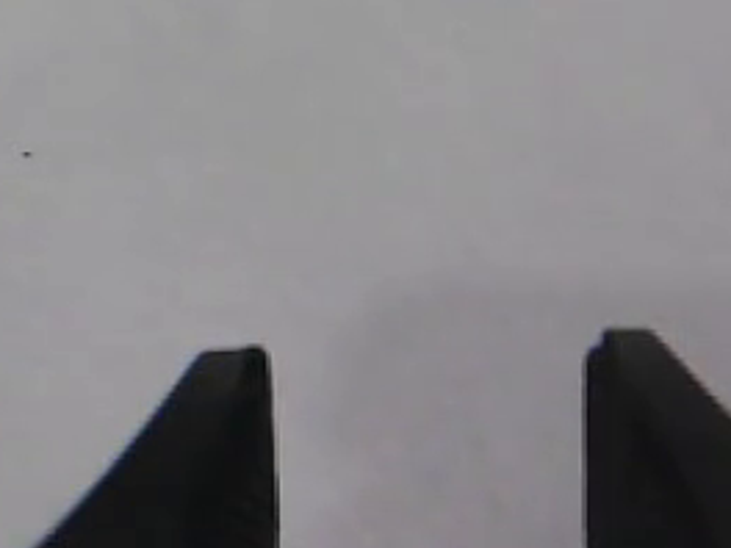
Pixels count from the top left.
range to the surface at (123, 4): 0.284 meters
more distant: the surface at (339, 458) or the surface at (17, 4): the surface at (17, 4)
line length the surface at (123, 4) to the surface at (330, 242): 0.077 meters
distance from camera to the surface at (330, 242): 0.248 meters
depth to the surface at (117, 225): 0.251 meters
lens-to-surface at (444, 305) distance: 0.240 meters
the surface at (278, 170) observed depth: 0.258 meters
